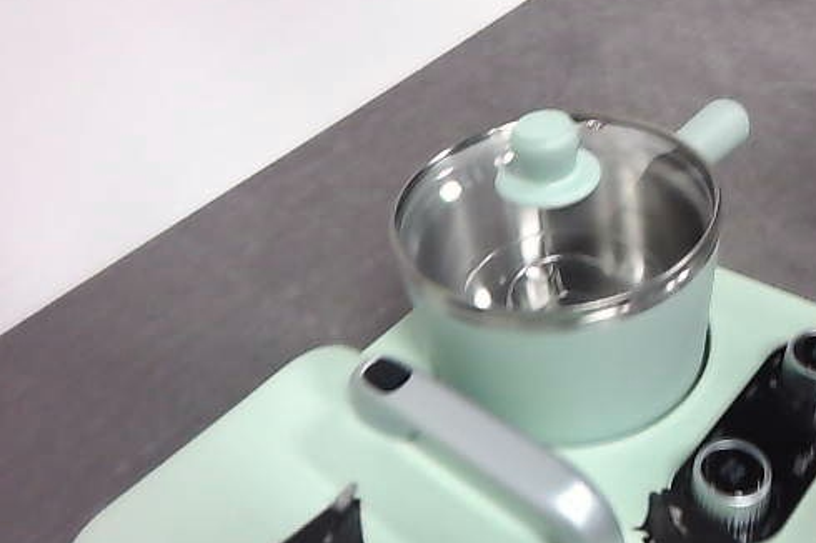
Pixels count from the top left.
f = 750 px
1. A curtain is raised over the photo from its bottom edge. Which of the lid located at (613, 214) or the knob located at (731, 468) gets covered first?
The knob
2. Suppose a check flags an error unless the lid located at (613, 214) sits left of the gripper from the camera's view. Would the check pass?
No
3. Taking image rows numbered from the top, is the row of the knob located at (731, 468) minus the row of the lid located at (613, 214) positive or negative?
Positive
